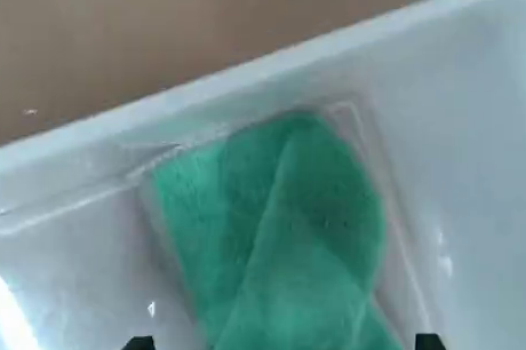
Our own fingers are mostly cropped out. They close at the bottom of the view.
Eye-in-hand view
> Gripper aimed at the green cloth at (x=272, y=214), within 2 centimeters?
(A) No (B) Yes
(A)
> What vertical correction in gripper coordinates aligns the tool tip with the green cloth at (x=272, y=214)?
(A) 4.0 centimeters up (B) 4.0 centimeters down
(A)
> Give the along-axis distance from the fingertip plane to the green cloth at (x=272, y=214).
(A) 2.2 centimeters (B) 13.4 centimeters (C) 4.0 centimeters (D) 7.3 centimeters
(A)
